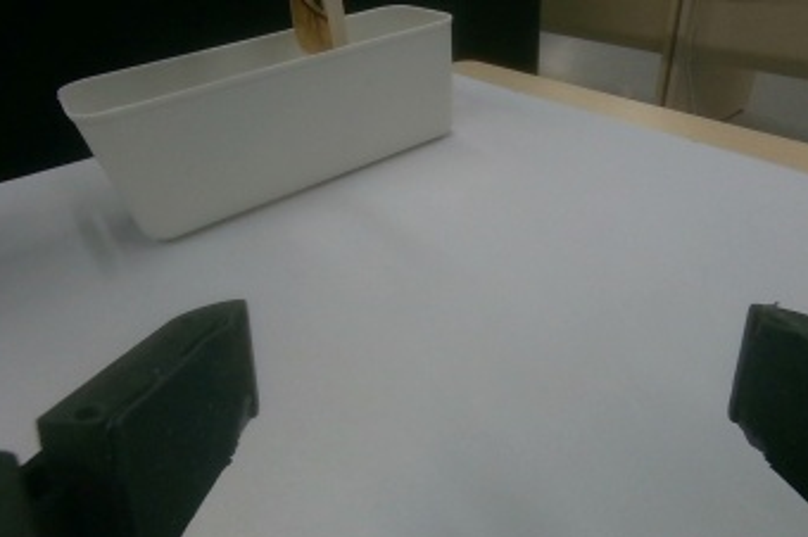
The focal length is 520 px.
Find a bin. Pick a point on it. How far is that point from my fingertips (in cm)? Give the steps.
Where the fingertips would meet: pixel (484, 315), depth ≈ 11.2 cm
Bin: pixel (262, 112), depth ≈ 34.7 cm
Forward = object depth - fingertip depth = 34.7 - 11.2 = 23.5 cm
Right of the fingertips ≈ -13.1 cm
Down from the fingertips ≈ -12.3 cm
Total distance = √(forward² + right² + down²) = √(23.5² + (-13.1)² + (-12.3)²) = 29.6 cm
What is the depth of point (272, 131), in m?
0.357
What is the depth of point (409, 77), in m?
0.397
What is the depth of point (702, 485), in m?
0.191
